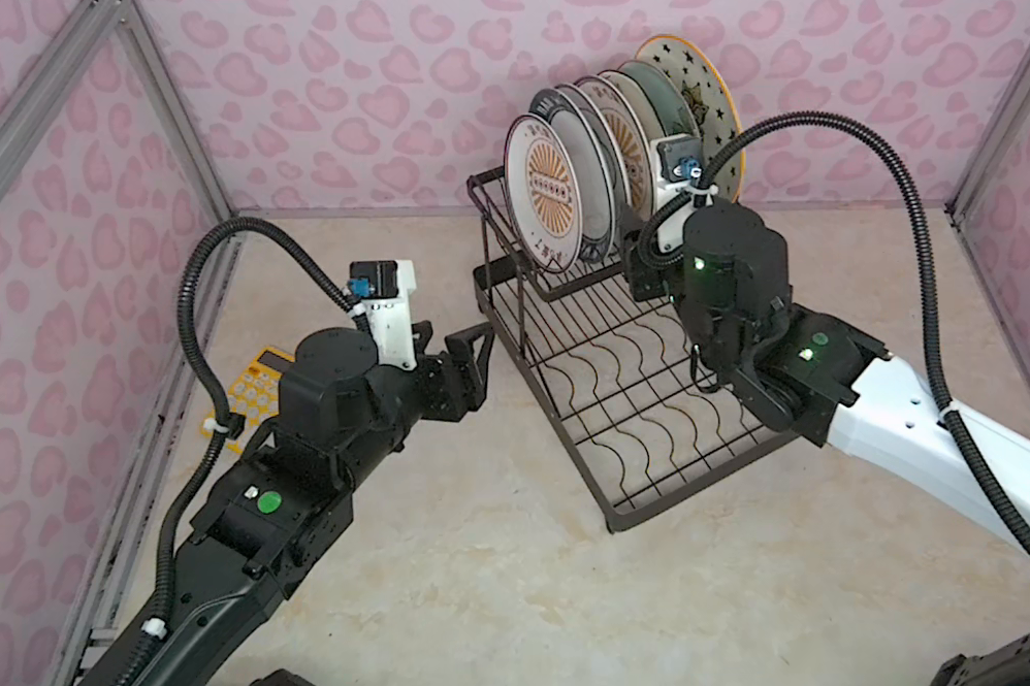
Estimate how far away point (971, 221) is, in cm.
125.2
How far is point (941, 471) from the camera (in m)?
0.482
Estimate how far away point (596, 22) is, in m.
1.029
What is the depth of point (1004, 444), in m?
0.475
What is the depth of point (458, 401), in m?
0.642
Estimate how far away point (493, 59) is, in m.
1.065
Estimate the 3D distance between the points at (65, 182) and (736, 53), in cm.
85.7
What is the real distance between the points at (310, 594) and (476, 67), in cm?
69.8
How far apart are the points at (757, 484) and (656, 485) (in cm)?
12.5
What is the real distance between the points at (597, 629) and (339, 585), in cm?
29.3
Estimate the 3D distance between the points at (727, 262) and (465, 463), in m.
0.551
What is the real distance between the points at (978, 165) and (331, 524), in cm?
109.9
